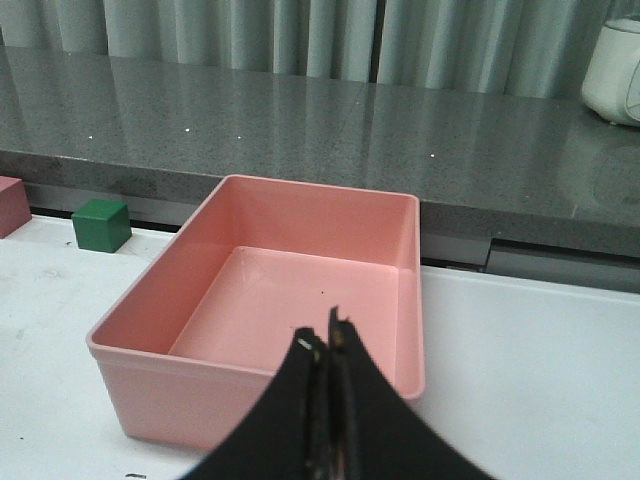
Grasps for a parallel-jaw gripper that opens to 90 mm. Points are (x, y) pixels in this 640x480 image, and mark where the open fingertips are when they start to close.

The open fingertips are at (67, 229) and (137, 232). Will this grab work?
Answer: Yes

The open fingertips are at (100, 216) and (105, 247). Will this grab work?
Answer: No

